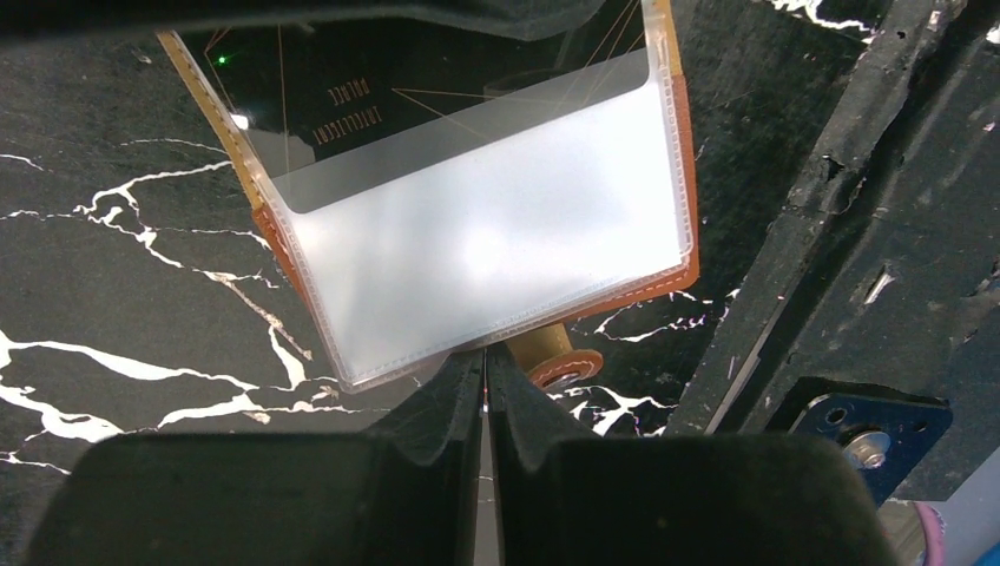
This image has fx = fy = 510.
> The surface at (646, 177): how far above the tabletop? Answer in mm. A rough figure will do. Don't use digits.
Eighteen millimetres
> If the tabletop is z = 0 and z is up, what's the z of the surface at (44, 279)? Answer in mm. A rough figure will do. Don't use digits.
Zero millimetres
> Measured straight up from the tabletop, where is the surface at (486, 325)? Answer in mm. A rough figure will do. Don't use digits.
Twenty-three millimetres
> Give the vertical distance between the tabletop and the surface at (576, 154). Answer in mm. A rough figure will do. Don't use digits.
Fifteen millimetres
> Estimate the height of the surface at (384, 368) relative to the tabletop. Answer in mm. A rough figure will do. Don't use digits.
Twenty-three millimetres
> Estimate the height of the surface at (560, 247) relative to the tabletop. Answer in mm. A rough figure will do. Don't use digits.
Twenty millimetres
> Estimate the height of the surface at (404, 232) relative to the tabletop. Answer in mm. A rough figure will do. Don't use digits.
Fifteen millimetres
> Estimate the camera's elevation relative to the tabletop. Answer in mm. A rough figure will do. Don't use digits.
One hundred twenty-five millimetres
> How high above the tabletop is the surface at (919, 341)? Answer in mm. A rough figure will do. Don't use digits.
Zero millimetres
